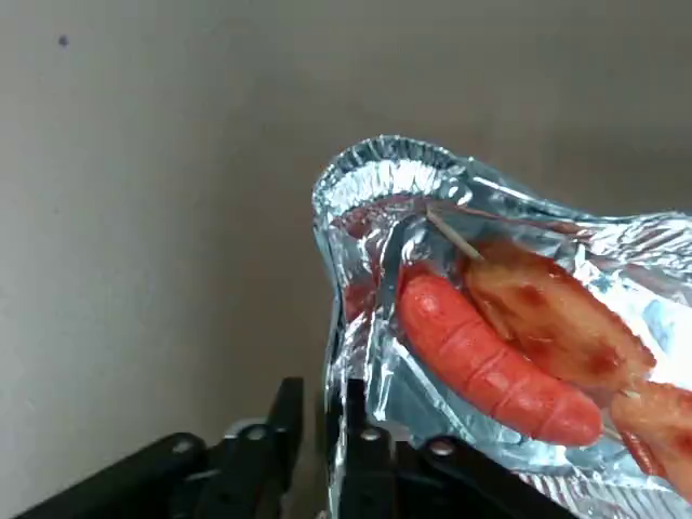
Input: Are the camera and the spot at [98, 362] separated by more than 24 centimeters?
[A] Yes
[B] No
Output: B
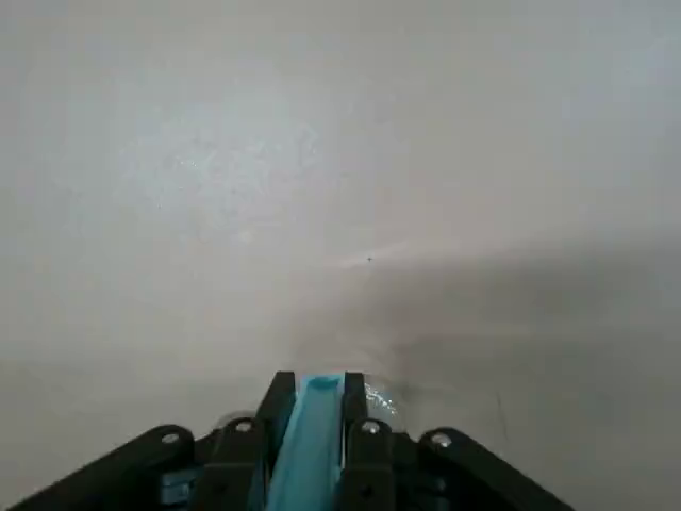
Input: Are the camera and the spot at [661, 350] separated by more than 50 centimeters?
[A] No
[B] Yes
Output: A
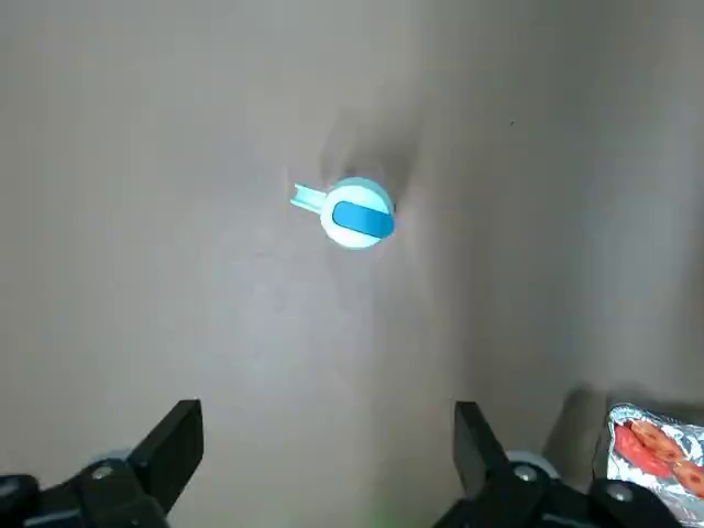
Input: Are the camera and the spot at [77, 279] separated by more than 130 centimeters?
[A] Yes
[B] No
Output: B
